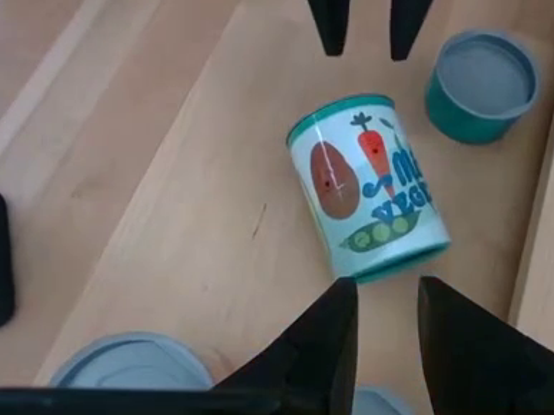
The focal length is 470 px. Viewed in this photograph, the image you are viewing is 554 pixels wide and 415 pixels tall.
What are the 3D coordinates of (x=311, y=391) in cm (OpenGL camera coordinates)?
(0.4, -2.3, -5.7)

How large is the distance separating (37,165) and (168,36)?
4.53 inches

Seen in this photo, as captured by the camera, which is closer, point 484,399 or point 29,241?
point 484,399

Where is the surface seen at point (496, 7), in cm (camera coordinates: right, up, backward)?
(16.1, 14.8, -32.3)

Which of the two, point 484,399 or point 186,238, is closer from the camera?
point 484,399

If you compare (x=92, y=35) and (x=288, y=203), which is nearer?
(x=288, y=203)

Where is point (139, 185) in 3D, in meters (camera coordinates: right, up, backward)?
(-0.079, 0.013, -0.286)

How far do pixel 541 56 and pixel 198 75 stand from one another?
0.784ft

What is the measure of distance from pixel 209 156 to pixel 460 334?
0.23 metres

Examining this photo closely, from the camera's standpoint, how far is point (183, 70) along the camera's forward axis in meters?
0.31

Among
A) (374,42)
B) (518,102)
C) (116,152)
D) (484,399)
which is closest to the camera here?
(484,399)

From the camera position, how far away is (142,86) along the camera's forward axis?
30.8cm

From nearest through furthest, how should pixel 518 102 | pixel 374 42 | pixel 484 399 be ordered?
1. pixel 484 399
2. pixel 518 102
3. pixel 374 42

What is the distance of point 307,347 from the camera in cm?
7.0

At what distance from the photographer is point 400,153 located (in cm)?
22.3

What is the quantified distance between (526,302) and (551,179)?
0.07 m

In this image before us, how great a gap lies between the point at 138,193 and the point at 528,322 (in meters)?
0.22

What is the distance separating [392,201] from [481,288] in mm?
95

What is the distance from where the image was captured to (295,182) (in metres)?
0.28

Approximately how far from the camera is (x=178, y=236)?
275mm

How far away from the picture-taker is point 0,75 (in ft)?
1.03

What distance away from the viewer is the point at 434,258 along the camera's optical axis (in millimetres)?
263

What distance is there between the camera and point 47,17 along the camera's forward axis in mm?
327
